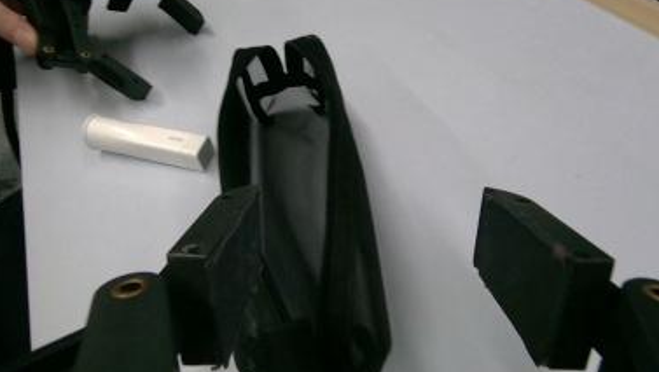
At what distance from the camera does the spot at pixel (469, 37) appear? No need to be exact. 341 mm
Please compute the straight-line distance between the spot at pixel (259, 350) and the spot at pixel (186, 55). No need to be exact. 303 mm
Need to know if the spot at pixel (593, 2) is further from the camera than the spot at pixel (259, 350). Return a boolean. True
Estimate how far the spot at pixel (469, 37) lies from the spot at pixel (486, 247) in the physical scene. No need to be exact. 301 mm
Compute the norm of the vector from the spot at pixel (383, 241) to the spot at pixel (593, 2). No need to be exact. 338 mm
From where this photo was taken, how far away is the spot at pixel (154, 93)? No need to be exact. 319 mm
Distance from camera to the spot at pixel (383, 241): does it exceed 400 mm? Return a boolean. False
